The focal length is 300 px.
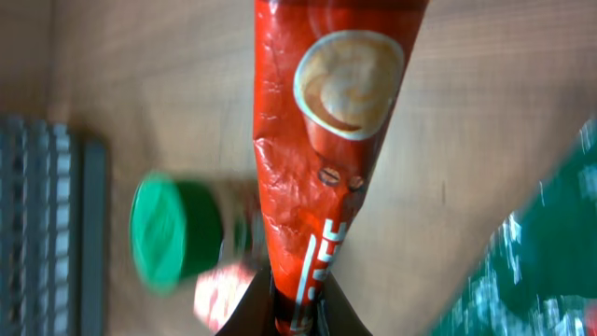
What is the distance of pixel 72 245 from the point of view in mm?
404

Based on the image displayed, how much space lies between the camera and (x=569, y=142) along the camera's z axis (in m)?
0.13

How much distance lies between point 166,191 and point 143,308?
0.911ft

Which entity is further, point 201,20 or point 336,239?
point 201,20

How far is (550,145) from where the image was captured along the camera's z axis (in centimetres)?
13.0

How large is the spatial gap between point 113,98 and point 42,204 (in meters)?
0.16

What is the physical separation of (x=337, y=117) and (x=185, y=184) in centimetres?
13.7

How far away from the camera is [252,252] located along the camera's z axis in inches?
7.57

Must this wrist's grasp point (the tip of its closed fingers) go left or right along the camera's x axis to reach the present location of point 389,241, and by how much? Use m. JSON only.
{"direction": "right", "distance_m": 0.054}

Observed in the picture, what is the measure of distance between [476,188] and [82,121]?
1.900 feet

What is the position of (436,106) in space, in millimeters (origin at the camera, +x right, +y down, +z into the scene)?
(74, -32, 159)

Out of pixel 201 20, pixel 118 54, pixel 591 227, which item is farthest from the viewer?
pixel 118 54

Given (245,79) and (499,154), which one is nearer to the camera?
(499,154)

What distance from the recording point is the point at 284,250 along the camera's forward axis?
65mm

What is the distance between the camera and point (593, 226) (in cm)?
11.5

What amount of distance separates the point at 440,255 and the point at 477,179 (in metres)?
0.04

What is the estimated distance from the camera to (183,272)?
0.16 m

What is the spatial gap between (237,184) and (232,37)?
0.461 ft

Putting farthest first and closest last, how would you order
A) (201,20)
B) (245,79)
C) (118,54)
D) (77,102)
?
(77,102) → (118,54) → (201,20) → (245,79)

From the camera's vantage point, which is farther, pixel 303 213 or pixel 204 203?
pixel 204 203

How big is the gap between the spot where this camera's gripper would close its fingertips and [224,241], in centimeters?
8.6

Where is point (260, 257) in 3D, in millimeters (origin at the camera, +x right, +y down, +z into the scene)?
(-24, 61, 204)

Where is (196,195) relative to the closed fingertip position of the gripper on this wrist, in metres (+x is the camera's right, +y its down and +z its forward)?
(-0.055, -0.019, 0.073)

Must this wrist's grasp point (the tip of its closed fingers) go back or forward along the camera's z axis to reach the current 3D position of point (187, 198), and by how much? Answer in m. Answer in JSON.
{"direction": "forward", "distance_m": 0.068}

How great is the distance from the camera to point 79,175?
40.8cm

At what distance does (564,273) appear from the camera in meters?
0.12

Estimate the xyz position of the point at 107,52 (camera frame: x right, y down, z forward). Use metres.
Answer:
(-0.277, -0.169, 0.442)
